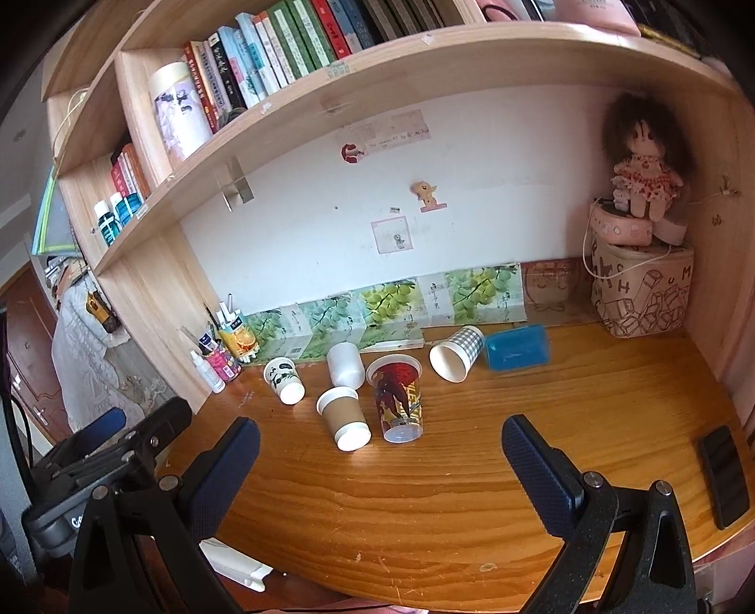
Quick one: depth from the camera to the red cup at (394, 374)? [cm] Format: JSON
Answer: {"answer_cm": 42.5}
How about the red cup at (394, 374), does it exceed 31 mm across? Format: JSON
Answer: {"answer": true}
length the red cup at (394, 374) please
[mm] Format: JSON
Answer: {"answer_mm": 132}
